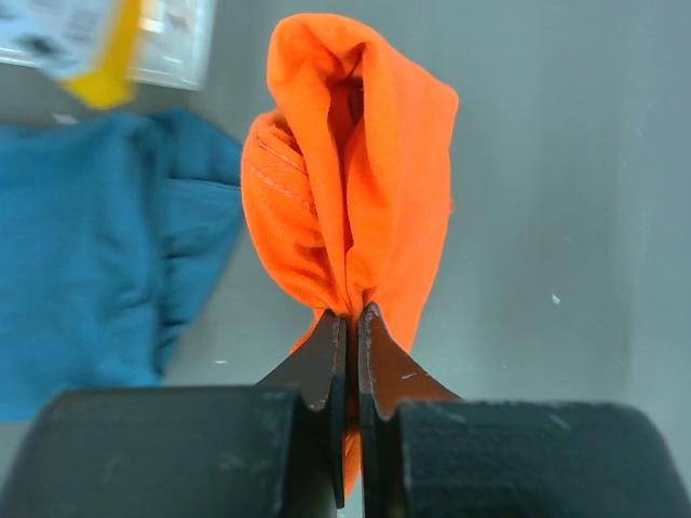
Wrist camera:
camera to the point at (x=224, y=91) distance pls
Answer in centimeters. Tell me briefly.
The camera is 32.7cm from the point at (x=224, y=91).
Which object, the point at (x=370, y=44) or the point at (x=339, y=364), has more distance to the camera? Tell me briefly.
The point at (x=370, y=44), by depth.
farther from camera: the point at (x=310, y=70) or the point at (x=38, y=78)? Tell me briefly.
The point at (x=38, y=78) is further.
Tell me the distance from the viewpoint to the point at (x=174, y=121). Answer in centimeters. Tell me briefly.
30.9cm from the camera.
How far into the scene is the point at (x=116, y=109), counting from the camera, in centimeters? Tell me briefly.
The depth is 31.8cm.
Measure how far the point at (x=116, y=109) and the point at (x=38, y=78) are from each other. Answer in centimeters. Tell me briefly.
Straight line: 6.0cm.
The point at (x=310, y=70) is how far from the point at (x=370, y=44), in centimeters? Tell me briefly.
About 1.8cm, straight-line.
